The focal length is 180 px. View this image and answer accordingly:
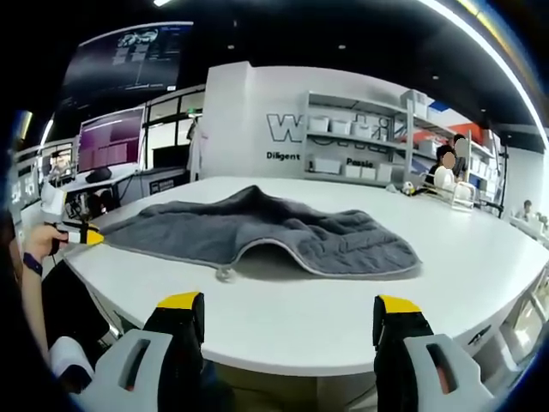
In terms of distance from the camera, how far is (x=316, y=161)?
2521 mm

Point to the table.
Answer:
[343,300]

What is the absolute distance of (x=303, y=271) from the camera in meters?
0.250

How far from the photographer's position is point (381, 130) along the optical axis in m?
2.576

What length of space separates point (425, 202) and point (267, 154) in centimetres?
247.4

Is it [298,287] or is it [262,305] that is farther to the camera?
[298,287]

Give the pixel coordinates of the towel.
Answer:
[257,230]

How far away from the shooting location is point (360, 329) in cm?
14.7

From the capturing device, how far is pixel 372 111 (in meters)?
2.373

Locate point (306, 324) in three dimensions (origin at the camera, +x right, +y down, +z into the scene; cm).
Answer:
(2.2, 11.1, 15.8)

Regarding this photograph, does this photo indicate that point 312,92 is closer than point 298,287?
No

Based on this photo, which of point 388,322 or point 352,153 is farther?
point 352,153

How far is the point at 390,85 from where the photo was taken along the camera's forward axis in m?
2.274

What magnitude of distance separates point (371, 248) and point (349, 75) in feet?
10.934

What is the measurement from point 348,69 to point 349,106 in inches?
32.09

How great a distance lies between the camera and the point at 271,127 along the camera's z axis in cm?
271.8

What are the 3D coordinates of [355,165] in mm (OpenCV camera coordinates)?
(1170, -814, 2788)

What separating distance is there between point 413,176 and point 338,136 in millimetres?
1244

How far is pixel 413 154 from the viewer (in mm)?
2448
